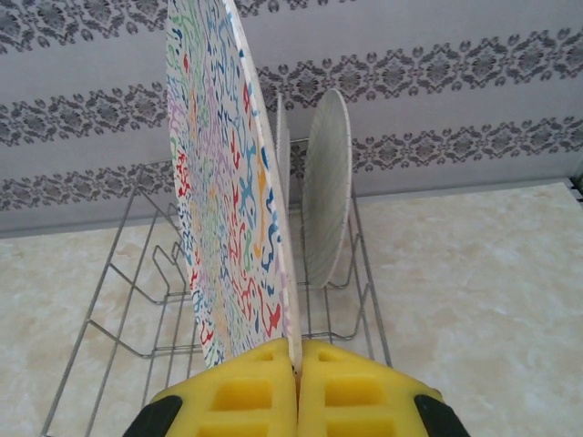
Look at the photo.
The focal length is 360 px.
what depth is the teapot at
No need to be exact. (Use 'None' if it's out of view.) None
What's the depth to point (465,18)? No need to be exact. Estimated at 0.43 metres.
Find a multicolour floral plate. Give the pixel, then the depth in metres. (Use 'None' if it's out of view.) (229,182), 0.15 metres
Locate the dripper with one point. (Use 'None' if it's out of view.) None
